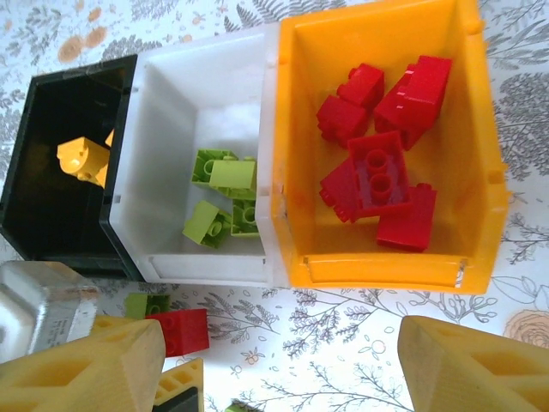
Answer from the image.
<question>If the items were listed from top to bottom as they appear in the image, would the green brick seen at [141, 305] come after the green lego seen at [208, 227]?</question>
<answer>yes</answer>
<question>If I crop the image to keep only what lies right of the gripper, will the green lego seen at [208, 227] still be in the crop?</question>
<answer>no</answer>
